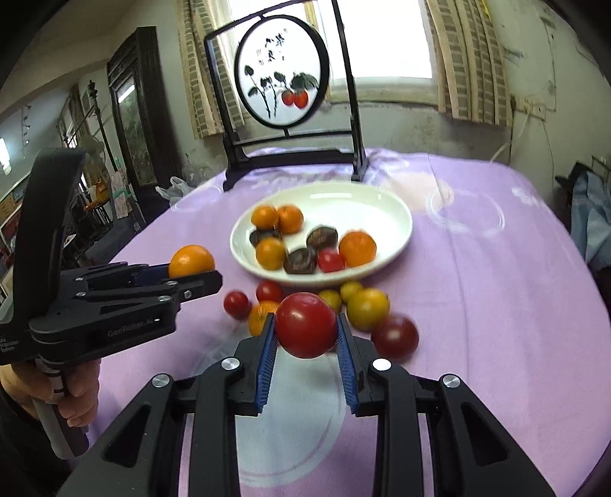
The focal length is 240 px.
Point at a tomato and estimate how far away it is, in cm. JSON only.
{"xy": [306, 324], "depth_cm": 10.2}
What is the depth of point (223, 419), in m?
0.050
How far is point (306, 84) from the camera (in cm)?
37.8
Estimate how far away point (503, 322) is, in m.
0.173
